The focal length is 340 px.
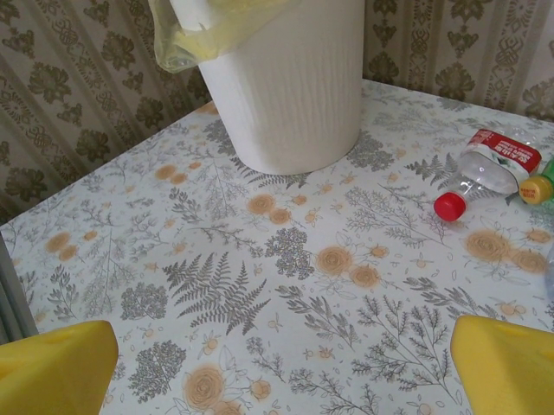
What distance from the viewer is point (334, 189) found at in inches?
19.26

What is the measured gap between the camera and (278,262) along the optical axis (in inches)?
16.48

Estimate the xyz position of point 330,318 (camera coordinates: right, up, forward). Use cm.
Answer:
(5.3, -11.7, 35.4)

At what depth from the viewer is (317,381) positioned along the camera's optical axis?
31.3cm

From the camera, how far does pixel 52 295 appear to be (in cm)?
45.3

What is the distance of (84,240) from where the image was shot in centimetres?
51.9

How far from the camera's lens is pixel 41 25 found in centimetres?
56.6

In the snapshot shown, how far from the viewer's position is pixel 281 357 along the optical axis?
336mm

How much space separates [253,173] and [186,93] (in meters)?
0.375

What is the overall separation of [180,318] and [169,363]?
0.051 m

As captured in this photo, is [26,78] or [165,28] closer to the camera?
[165,28]

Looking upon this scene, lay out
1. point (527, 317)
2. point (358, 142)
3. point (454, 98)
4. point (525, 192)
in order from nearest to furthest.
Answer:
point (527, 317), point (525, 192), point (358, 142), point (454, 98)

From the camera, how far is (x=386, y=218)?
1.424 feet

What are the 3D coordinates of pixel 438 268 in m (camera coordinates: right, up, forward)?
(0.175, -0.067, 0.370)

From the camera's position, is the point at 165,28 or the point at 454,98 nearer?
the point at 165,28

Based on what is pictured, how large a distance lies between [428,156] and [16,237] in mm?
675

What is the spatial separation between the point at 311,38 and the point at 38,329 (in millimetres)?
483
